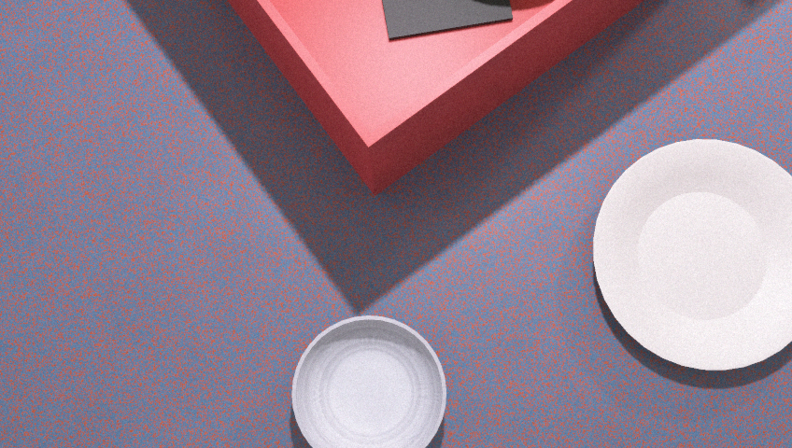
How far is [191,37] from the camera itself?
2.619 feet

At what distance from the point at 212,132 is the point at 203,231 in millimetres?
83

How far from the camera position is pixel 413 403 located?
745 mm

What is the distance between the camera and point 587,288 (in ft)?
2.509

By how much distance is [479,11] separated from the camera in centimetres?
79.2

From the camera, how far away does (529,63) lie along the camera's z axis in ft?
2.351

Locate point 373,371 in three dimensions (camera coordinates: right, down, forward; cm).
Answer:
(-1.8, 11.6, 75.1)

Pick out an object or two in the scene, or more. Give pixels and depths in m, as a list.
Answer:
- plate (700, 254): 0.765 m

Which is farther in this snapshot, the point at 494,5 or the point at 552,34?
the point at 494,5

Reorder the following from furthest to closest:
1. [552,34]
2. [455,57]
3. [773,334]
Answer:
[455,57] → [773,334] → [552,34]

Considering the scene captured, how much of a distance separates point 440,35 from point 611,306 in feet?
0.860

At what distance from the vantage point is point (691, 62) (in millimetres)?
794

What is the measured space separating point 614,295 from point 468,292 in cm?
11.4

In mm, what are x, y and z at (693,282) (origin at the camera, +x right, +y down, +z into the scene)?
(237, 47, 761)

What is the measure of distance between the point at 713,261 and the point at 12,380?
565 millimetres

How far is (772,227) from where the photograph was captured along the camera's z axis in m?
0.764

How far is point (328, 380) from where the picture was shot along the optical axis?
748 millimetres

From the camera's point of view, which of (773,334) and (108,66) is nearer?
(773,334)
